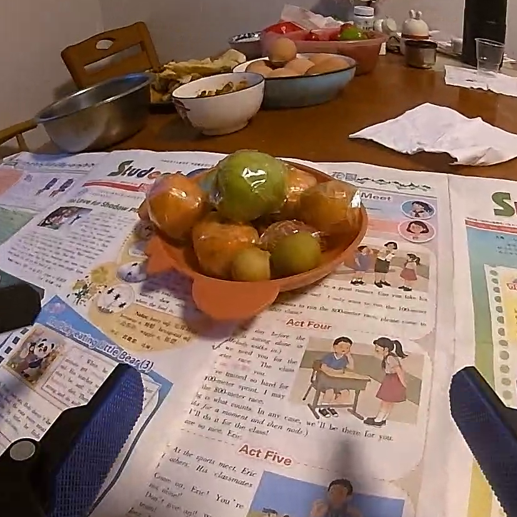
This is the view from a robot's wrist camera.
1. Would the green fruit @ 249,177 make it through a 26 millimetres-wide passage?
No.
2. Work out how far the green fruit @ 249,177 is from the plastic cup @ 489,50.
697 millimetres.
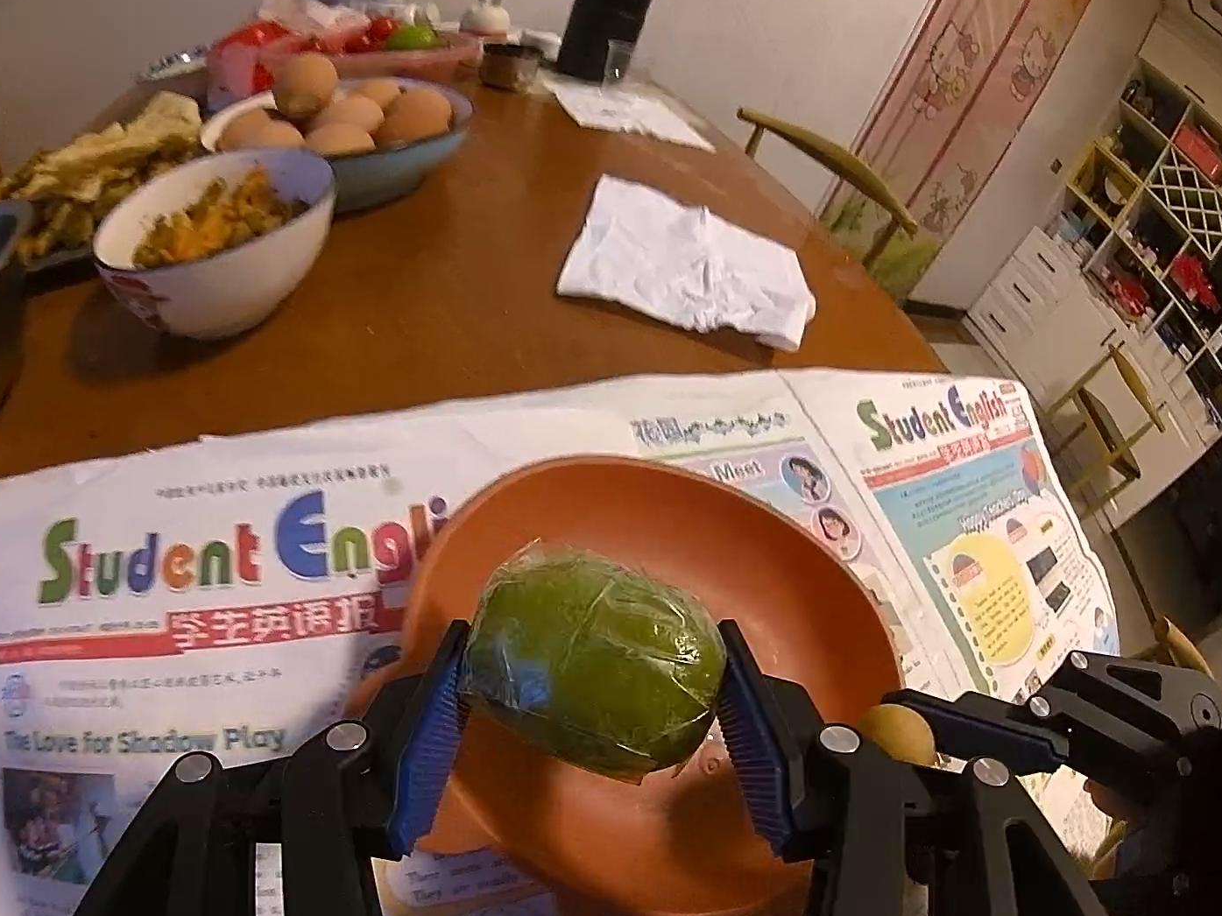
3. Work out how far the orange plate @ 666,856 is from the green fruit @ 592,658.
81 millimetres.
